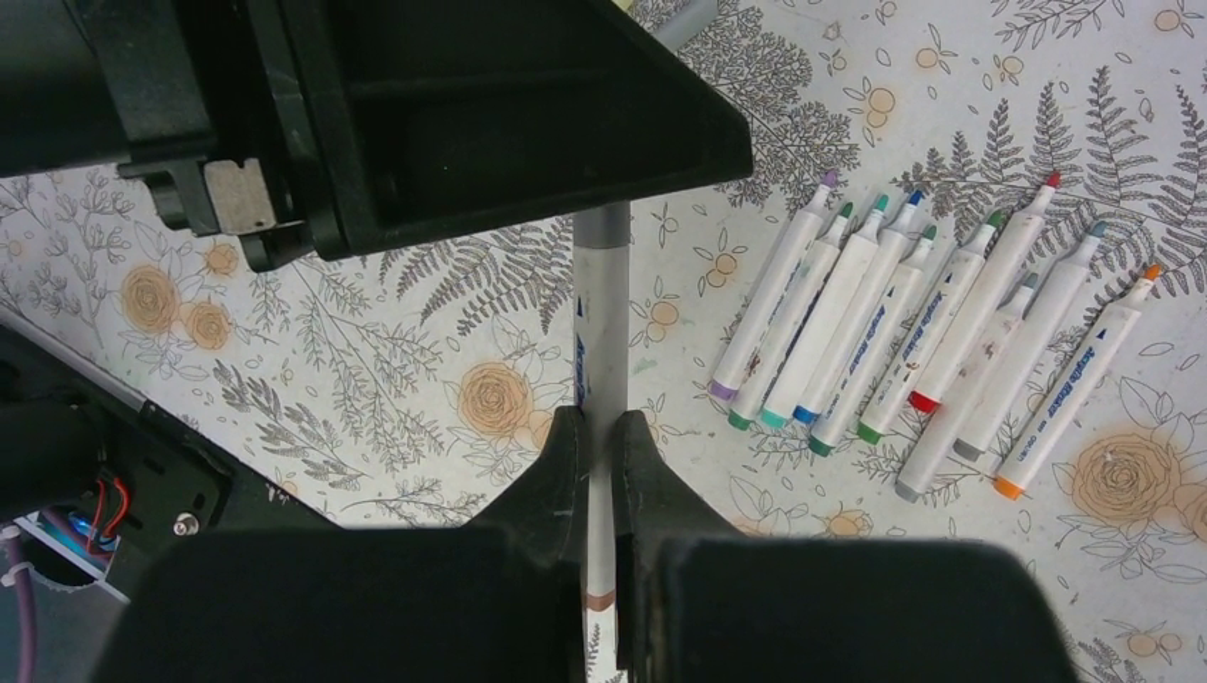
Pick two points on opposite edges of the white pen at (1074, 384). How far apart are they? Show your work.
Physical span ≈ 11.2 cm
Edge pixels: (1003, 494), (1153, 265)
Span in the image = sqrt((1153 - 1003)^2 + (494 - 265)^2) = 274 px
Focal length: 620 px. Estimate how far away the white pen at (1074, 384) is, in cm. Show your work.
Depth = focal length * physical span / span in the image = 620 * 11.2 / 274 = 25.3 cm
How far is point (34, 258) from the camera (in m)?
0.36
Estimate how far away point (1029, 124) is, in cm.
25.5
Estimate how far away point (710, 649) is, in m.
0.03
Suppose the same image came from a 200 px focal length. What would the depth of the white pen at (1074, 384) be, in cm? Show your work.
Depth = focal length * physical span / span in the image = 200 * 11.2 / 274 = 8.2 cm
